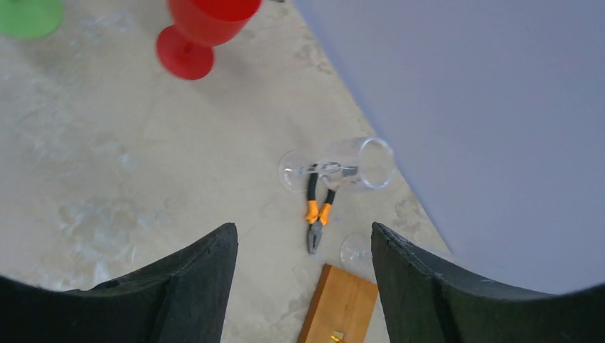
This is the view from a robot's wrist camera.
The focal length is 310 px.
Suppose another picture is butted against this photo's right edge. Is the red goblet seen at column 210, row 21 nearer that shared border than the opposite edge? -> No.
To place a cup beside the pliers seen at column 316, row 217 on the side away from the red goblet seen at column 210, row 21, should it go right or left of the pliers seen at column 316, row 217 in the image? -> Right.
